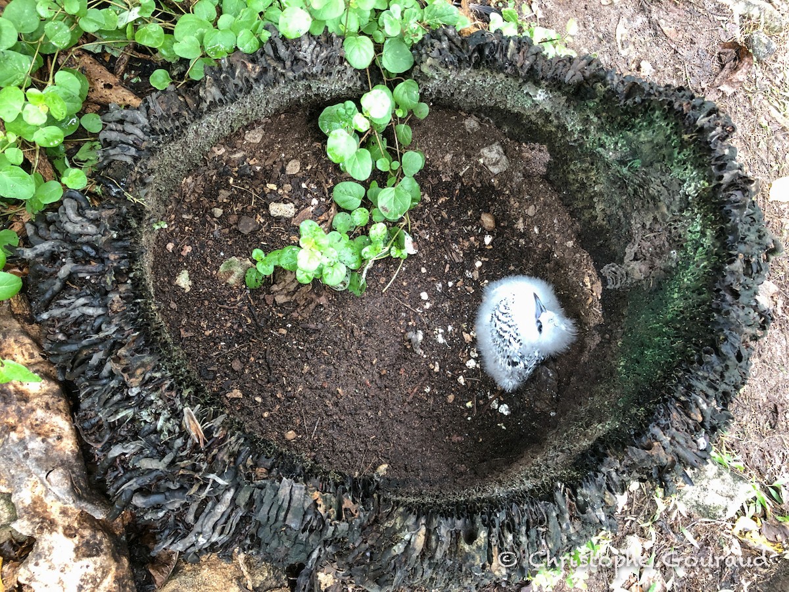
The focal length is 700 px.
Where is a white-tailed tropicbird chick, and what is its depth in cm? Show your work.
Pixel: (520, 328)
Opposite edges: (502, 387), (536, 277)
Size in pixels = sqrt((536 - 502)^2 + (387 - 277)^2) = 115 px
Actual size: about 16.9 cm
Depth = focal length * actual size / size in pixels = 700 * 16.9 / 115 = 102.9 cm
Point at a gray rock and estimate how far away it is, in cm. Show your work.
Pixel: (715, 493)
Opposite edges: (679, 493), (753, 492)
Size in pixels = sqrt((753 - 679)^2 + (493 - 492)^2) = 74 px
Actual size: about 11.1 cm
Depth = focal length * actual size / size in pixels = 700 * 11.1 / 74 = 105.0 cm
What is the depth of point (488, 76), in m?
0.889
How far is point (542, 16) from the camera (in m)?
1.079
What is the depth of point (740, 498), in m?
1.059
